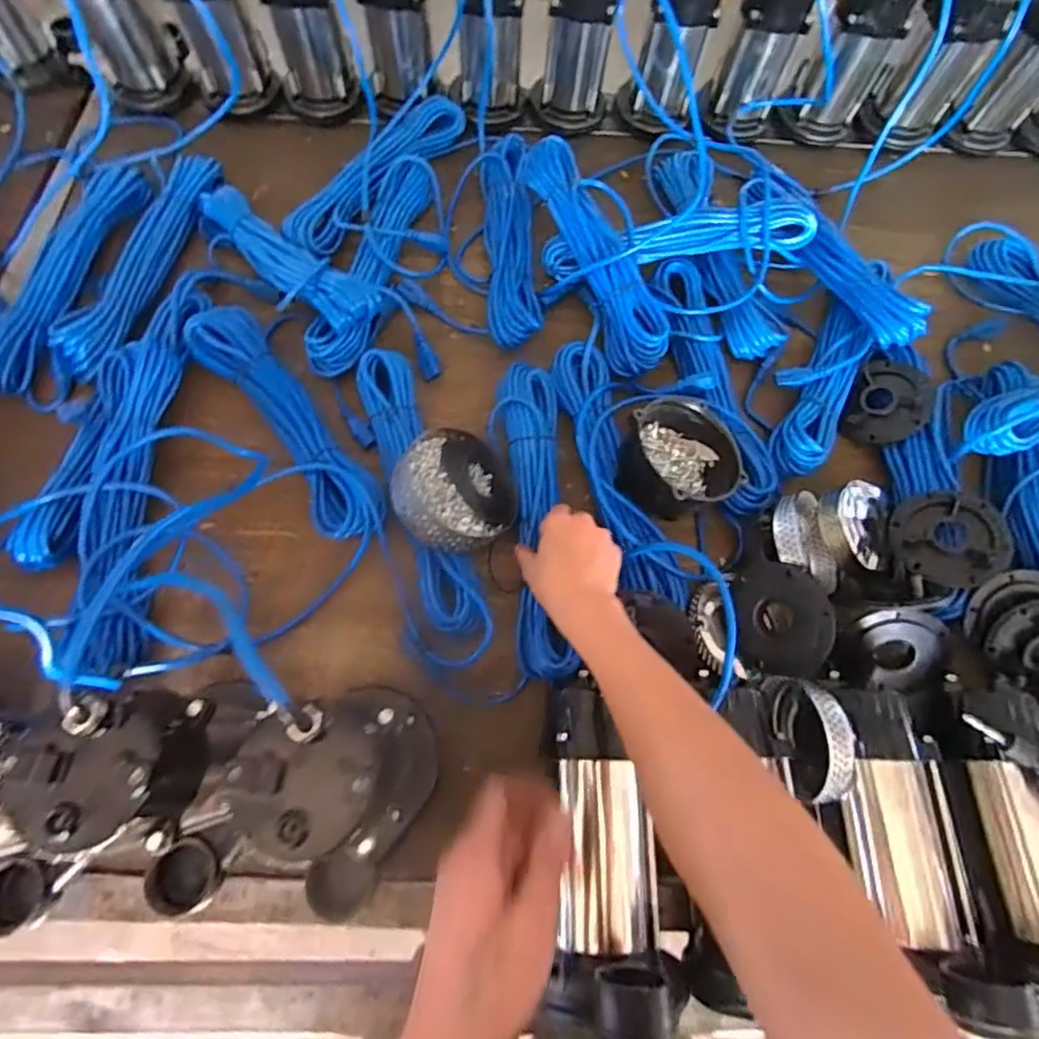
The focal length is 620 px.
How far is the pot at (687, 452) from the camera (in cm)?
69.7
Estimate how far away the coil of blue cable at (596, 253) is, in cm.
79.8
